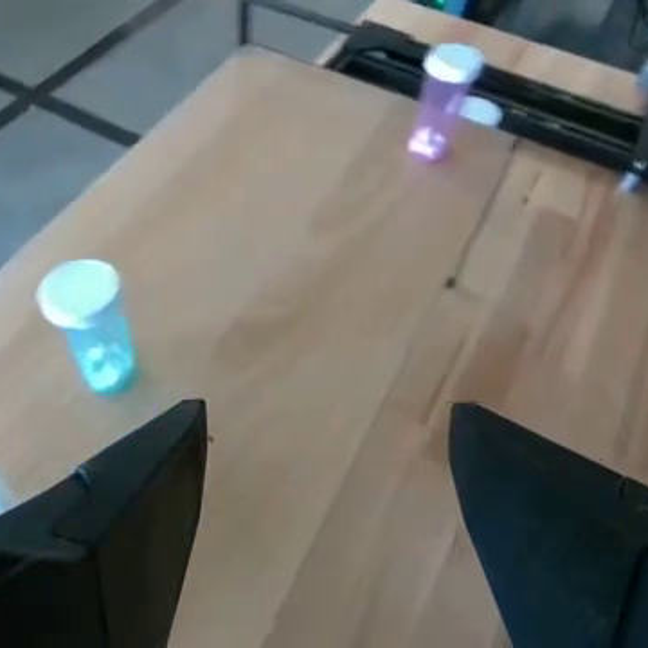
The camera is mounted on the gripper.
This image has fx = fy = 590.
Which way should I slide the crop box to centre the white cap at (76, 290), left or right?
left

To bring the pink bottle at (452, 63) horizontally closer to the white cap at (76, 290), is moving it leftward in the image the wrong way?
no

Moving the white cap at (76, 290) and the pink bottle at (452, 63) only sideways so that one eclipses the other as seen from the camera, which gets eclipsed, the pink bottle at (452, 63) or the white cap at (76, 290)?
the pink bottle

In standard image coordinates, where y grows downward, which of the white cap at (76, 290) or the pink bottle at (452, 63) has the smaller y value?
the pink bottle

